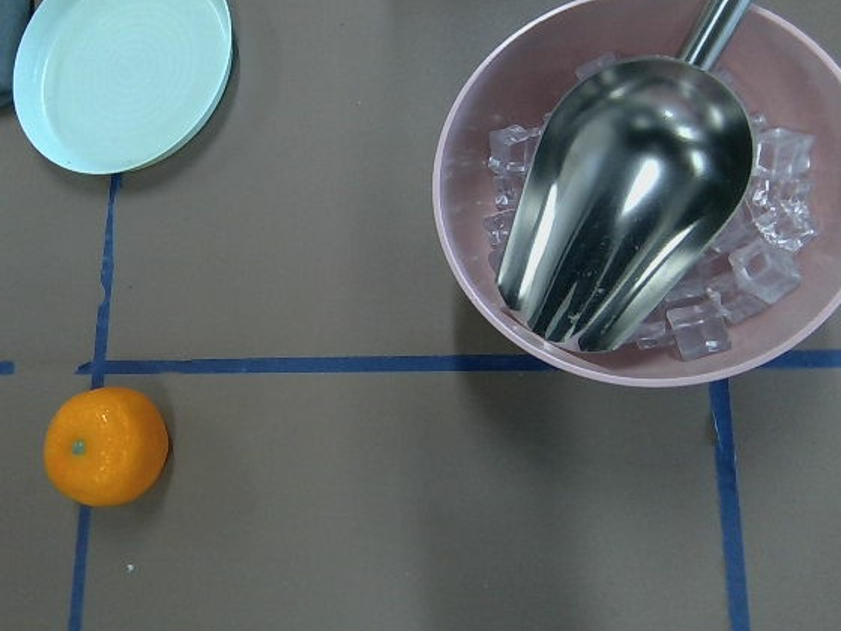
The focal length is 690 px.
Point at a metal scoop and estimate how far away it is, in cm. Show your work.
Location: (639, 176)
Endpoints: (596, 74), (745, 185)
Span in the image = √((745 − 596)² + (185 − 74)²) = 186 px
Actual span ≈ 8.8 cm
Depth = focal length × actual span / span in the image = 690 × 8.8 / 186 = 32.6 cm
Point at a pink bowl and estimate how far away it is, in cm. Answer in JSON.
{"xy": [789, 81], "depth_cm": 35.4}
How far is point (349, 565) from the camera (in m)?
0.425
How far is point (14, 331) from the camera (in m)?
0.521
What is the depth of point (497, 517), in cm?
40.8
